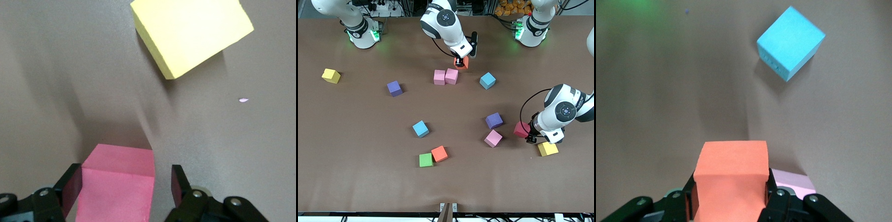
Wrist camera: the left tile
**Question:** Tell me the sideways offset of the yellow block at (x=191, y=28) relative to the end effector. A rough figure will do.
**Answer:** Right: 0.05 meters

